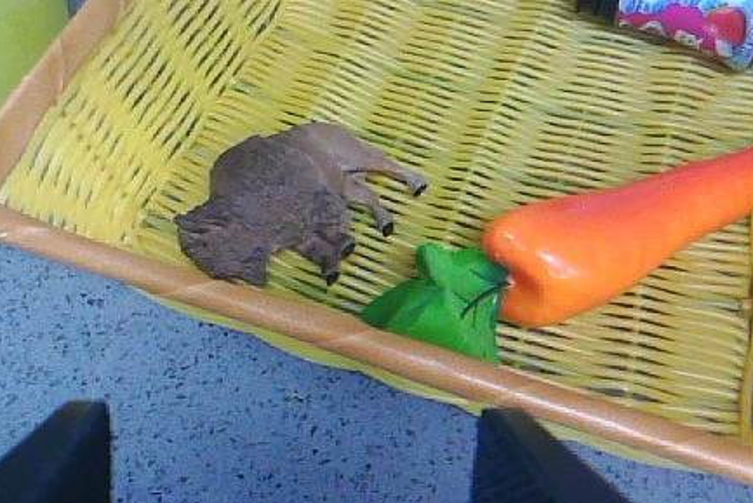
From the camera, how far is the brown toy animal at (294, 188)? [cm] 29.7 cm
